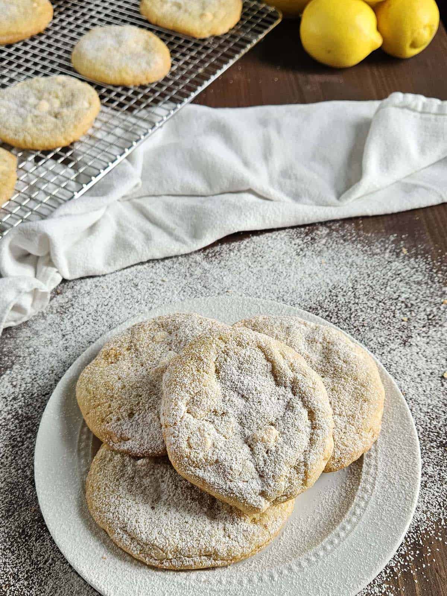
The powdered sugar dusted cookie seen at (172, 515) — real length?
About 85 mm.

At what distance from the camera does the stack of cookies appear?
About 405 mm.

I'm curious how wide the stack of cookies is.
About 144 mm.

At what distance from the camera does the powdered sugar dusted cookie seen at (172, 515) appear?
About 411 mm.

